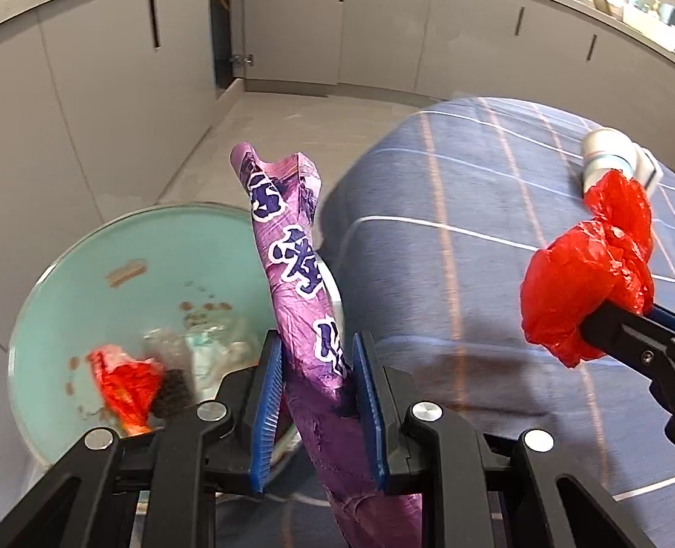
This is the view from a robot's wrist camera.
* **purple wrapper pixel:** (310, 313)
